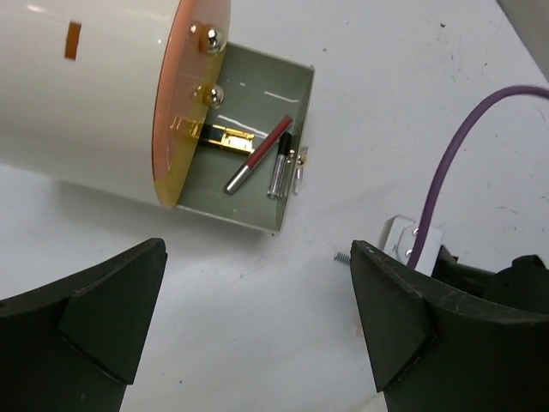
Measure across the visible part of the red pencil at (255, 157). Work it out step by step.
True span ≈ 13.1 cm
Endpoints: (226, 193), (289, 117)
Span in pixels = √((289 - 226)² + (193 - 117)²) = 99 px
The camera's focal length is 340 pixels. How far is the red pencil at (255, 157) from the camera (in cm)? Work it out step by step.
Depth = focal length × true span / span in pixels = 340 × 13.1 / 99 = 45.0 cm
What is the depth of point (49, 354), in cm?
7.3
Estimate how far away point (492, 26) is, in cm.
61.4
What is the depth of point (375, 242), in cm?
46.7
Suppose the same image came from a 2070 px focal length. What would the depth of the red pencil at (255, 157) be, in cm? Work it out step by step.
Depth = focal length × true span / span in pixels = 2070 × 13.1 / 99 = 273.9 cm
